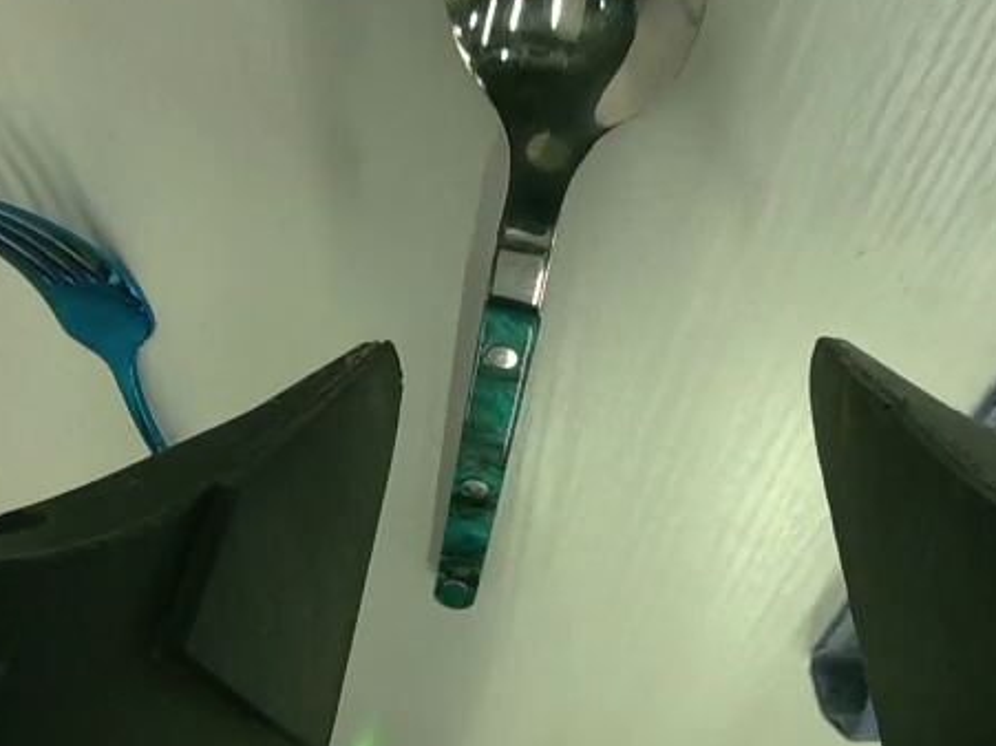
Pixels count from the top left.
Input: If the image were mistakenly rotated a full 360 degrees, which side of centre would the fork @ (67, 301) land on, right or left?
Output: Left
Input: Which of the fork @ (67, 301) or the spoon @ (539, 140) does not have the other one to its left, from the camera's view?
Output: The fork
